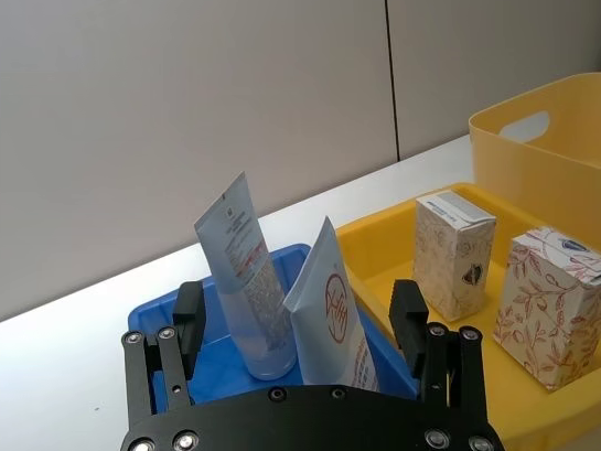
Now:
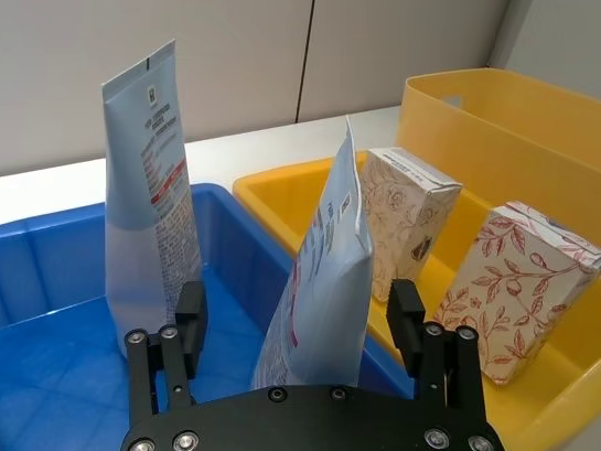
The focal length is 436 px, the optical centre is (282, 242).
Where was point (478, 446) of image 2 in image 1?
on the gripper
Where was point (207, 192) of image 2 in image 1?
[297, 250]
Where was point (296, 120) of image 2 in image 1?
[398, 159]
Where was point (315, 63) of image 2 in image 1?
[405, 107]
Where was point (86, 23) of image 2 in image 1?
[213, 138]
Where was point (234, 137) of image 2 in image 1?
[341, 187]
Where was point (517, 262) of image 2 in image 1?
[538, 282]
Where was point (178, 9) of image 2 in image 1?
[275, 107]
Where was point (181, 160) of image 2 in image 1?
[259, 242]
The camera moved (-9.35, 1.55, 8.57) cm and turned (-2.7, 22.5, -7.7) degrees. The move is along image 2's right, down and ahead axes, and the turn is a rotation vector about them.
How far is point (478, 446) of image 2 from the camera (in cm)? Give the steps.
Match in image 1: it moves with the camera, so can't triangulate
Depth ~ 10.4 cm
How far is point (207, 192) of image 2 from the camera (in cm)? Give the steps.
Match in image 1: (297, 250)
Lens distortion: small
Without the rotation = (297, 250) rotated by (2.7, -22.5, 7.7) degrees = (119, 219)
Parallax in x = 119 - 207 = -88 px
Pixels from centre = 119 - 282 = -163 px
Depth = (focal length * move right - pixels from centre * move ahead) / parallax = (436 * (-9.35) - (-163) * 8.57) / (-88) = (-4076.6 - (-1396.91)) / (-88) = -2679.69 / (-88) = 30.5 cm
